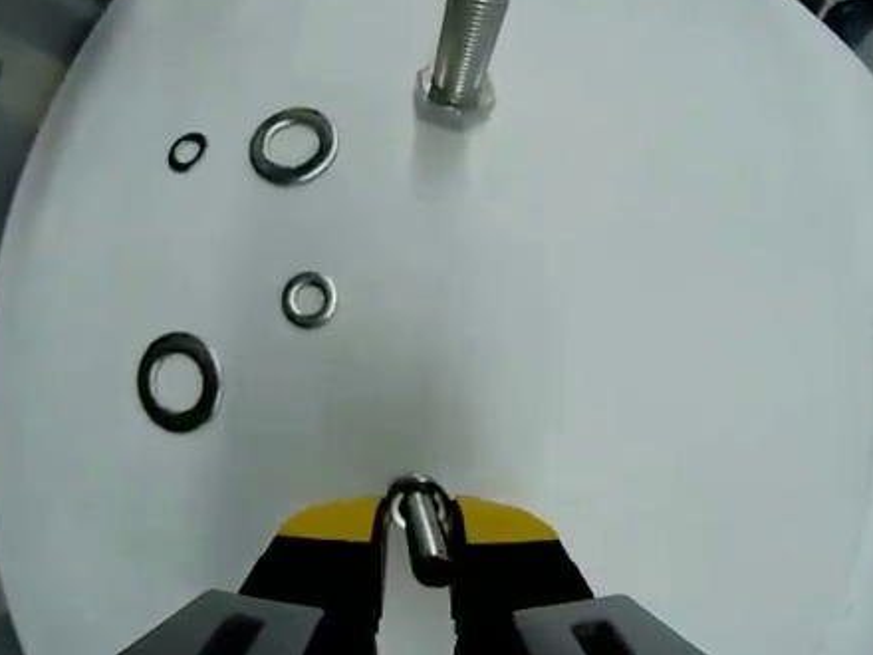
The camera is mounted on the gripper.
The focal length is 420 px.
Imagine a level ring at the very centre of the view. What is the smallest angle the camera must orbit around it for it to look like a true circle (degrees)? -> 11°
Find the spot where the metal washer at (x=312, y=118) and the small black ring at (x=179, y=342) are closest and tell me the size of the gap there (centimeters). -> 6cm
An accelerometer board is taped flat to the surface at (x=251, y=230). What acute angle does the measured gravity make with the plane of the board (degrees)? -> 90°
